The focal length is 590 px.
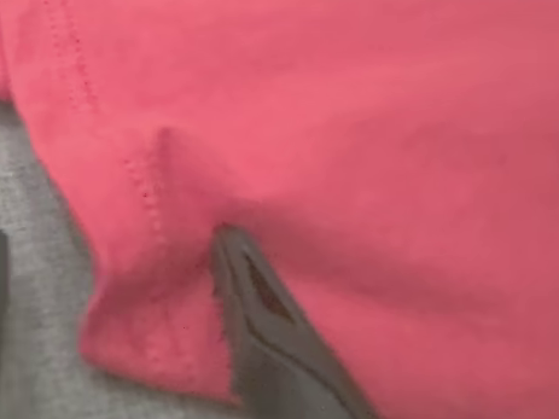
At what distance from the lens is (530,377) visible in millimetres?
110

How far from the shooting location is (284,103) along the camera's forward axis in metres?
0.13

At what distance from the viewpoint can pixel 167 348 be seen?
9.7 cm

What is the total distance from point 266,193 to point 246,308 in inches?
1.06

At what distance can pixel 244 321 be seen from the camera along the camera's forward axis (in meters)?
0.09

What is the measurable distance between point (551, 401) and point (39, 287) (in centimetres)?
8.7

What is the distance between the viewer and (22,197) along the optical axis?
11.2 centimetres

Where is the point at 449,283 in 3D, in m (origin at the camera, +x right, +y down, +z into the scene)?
(0.028, 0.013, 0.113)

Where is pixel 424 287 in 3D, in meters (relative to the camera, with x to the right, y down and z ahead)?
(0.024, 0.013, 0.112)

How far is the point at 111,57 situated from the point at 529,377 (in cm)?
9.8

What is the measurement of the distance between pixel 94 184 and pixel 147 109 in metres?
0.03

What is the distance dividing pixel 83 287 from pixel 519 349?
0.07 metres

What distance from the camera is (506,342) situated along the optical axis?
0.369 ft

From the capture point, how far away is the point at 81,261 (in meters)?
0.11

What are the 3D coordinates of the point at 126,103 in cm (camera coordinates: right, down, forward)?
(-3.1, -2.2, 12.0)

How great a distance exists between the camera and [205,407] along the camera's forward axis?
0.323ft

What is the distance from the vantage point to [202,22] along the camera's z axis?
13.8cm
